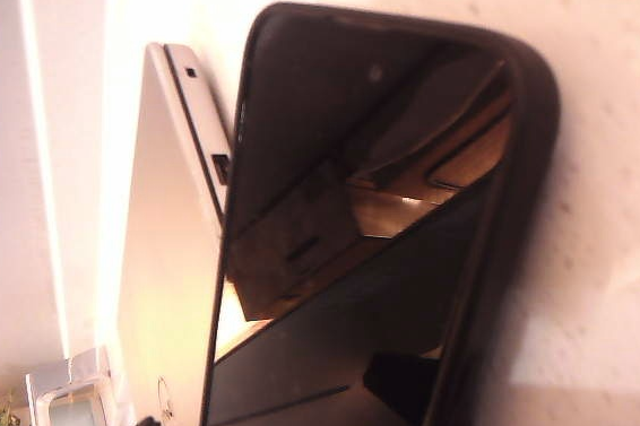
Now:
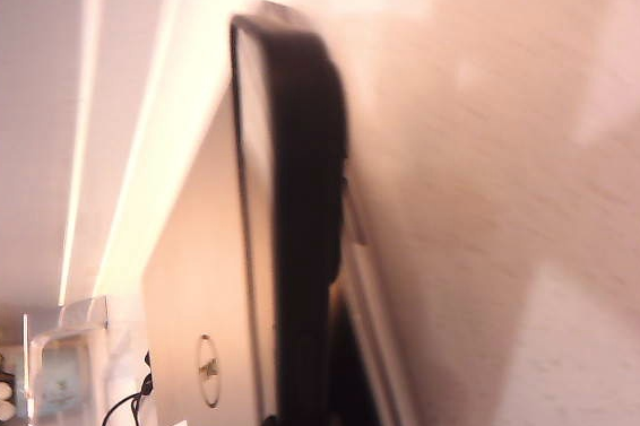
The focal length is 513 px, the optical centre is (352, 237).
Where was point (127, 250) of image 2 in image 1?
[112, 298]
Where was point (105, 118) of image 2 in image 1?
[67, 172]
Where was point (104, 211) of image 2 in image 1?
[88, 262]
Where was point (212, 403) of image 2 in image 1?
out of view
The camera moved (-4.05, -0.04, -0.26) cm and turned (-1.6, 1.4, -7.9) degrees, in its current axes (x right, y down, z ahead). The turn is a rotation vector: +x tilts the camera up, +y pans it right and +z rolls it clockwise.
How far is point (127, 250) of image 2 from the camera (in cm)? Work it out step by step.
In image 1: (112, 298)
Lens distortion: small
With the camera's turn undone = (112, 298) rotated by (1.6, -1.4, 7.9) degrees = (92, 249)
Parallax in x = 92 − 127 = -35 px
Pixels from centre = 92 − 352 = -260 px
Depth = (focal length × move right − pixels from centre × move ahead) / parallax = (513 × (-4.05) − (-260) × (-0.26)) / (-35) = (-2077.65 − 67.6) / (-35) = -2145.25 / (-35) = 61.3 cm
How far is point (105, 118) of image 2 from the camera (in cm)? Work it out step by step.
In image 1: (67, 172)
Lens distortion: small
With the camera's turn undone = (67, 172) rotated by (1.6, -1.4, 7.9) degrees = (62, 116)
Parallax in x = 62 − 105 = -43 px
Pixels from centre = 62 − 352 = -290 px
Depth = (focal length × move right − pixels from centre × move ahead) / parallax = (513 × (-4.05) − (-290) × (-0.26)) / (-43) = (-2077.65 − 75.4) / (-43) = -2153.05 / (-43) = 50.1 cm
